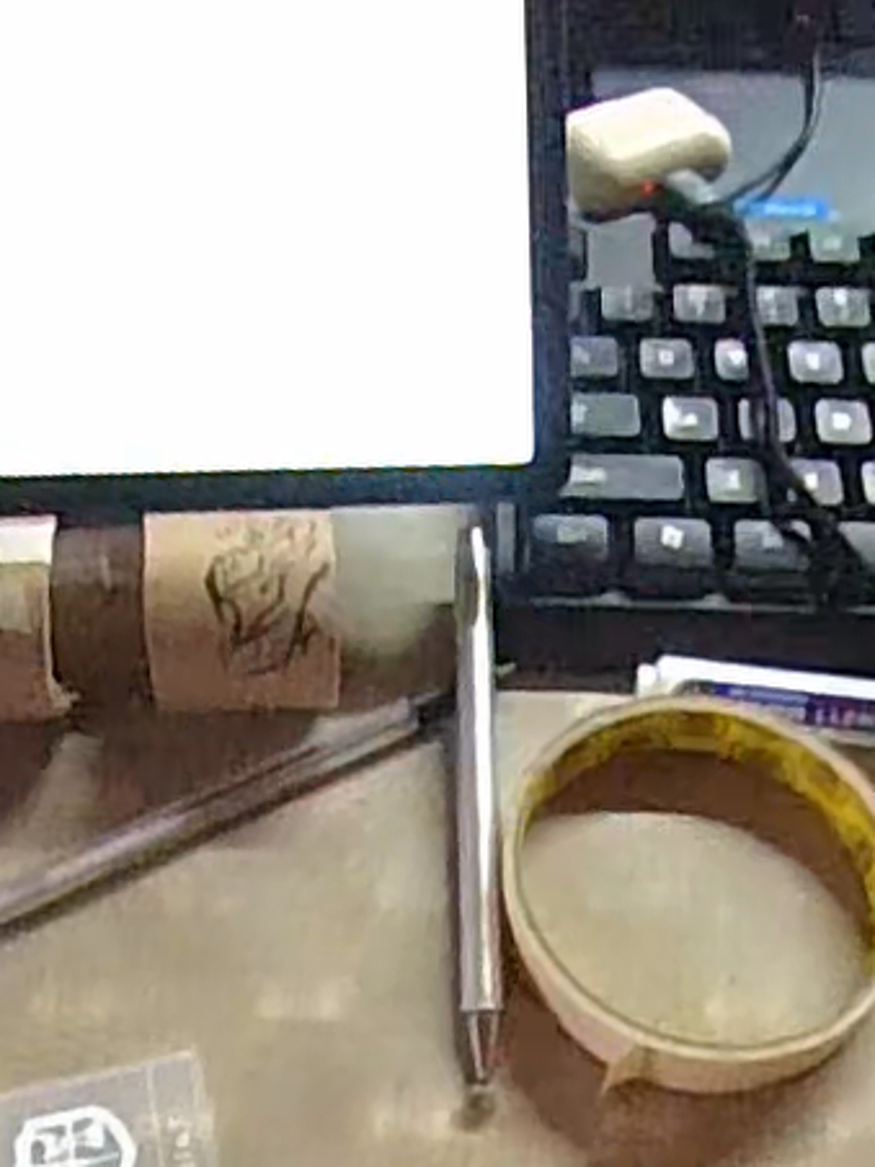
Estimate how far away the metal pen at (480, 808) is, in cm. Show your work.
Opposite edges: (469, 525), (484, 1098)
True span across the line of sight ≈ 12.4 cm
Span in the image = √((484 - 469)² + (1098 - 525)²) = 573 px
Focal length ≈ 1480 px
Distance = focal length · true span / span in the image = 1480 · 12.4 / 573 = 32.0 cm
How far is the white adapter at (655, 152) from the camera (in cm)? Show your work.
Opposite edges: (566, 180), (727, 127)
True span across the line of sight ≈ 4.8 cm
Span in the image = √((727 - 566)² + (180 - 127)²) = 169 px
Distance = focal length · true span / span in the image = 1480 · 4.8 / 169 = 42.0 cm
